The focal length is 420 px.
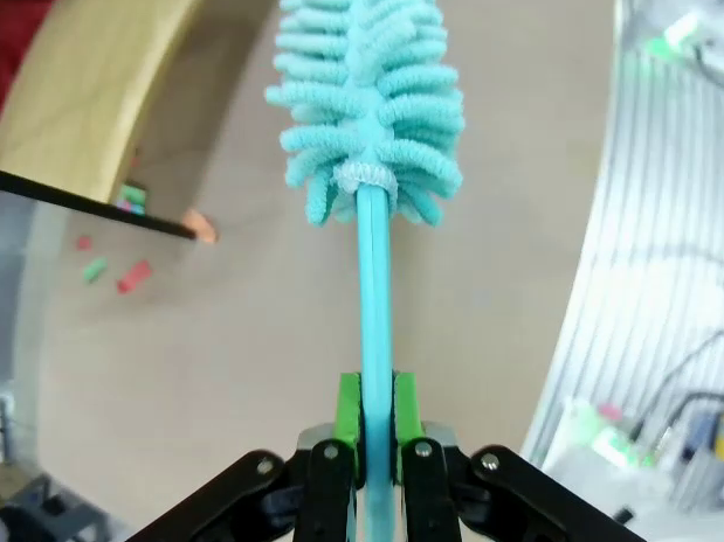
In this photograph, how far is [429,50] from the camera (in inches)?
5.23

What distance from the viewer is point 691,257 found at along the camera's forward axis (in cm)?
51.4

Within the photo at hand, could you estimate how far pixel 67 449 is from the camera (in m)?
0.444

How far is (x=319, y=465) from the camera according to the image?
0.101 metres

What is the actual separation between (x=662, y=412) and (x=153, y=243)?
732mm

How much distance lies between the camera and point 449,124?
132 mm

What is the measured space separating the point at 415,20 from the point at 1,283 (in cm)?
188.9

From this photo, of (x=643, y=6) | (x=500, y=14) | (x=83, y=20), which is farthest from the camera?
(x=643, y=6)

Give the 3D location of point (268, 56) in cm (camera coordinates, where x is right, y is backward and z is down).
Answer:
(-10.8, -43.9, -24.7)

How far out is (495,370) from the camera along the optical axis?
0.401 meters

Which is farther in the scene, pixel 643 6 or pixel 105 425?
pixel 643 6

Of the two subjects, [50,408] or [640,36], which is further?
[640,36]

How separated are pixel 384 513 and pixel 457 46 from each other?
1.496ft

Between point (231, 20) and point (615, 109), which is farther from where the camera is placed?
point (615, 109)

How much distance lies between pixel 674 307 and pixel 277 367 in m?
0.563

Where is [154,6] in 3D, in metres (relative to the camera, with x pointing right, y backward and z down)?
(-0.176, -0.280, -0.225)

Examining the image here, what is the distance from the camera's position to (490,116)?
0.413 meters

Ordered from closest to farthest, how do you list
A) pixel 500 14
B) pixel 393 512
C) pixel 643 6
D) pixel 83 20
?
pixel 393 512 < pixel 83 20 < pixel 500 14 < pixel 643 6

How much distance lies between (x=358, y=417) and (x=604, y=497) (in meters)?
0.441

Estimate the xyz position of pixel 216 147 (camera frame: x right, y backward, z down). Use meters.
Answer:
(-0.160, -0.437, -0.136)

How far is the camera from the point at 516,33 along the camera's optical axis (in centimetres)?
41.5

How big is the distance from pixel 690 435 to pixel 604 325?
261 millimetres

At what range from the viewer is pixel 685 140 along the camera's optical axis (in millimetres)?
524
